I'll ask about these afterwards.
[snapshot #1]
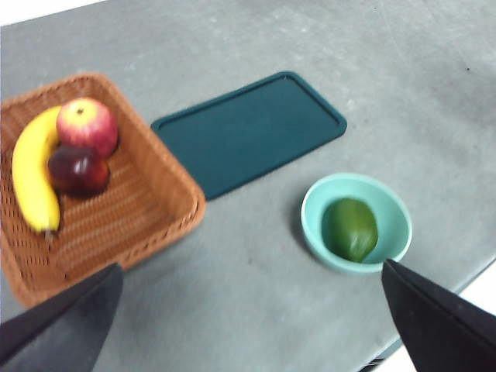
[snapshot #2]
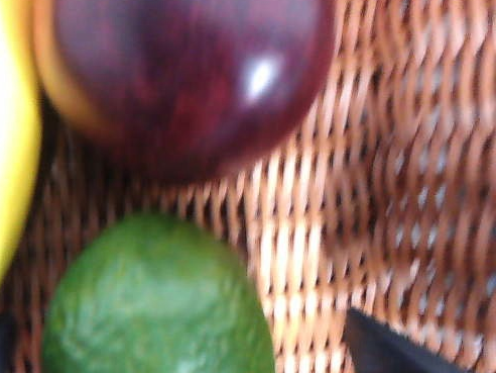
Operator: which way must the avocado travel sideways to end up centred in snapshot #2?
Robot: Right
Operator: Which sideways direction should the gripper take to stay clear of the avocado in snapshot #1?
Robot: Left
